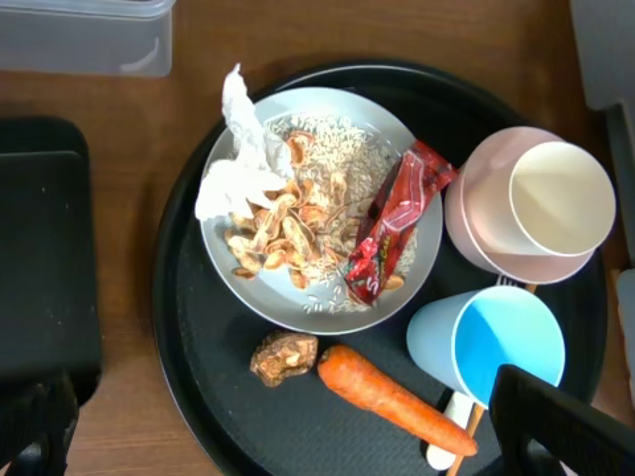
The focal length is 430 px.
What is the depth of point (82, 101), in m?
0.321
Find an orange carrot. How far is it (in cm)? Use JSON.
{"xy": [355, 378], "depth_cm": 29.3}
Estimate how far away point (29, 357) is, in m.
0.287
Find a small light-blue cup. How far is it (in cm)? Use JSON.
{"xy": [484, 329], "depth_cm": 31.2}
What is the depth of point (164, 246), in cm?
29.6
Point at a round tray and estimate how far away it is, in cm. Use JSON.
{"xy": [283, 430], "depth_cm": 31.1}
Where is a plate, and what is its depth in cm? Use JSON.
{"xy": [269, 295], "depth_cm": 31.7}
